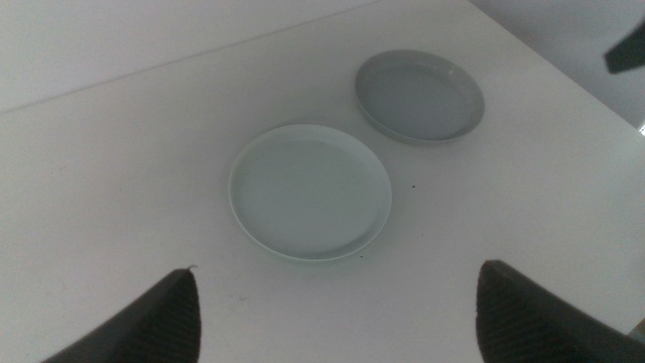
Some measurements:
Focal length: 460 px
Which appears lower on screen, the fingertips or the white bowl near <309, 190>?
The fingertips are lower in the 2D image.
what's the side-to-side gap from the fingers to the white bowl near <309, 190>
That's 18 millimeters left.
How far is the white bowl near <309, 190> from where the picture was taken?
The depth is 537 millimeters.
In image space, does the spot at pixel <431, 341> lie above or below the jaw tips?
In the image, the spot at pixel <431, 341> is below the jaw tips.
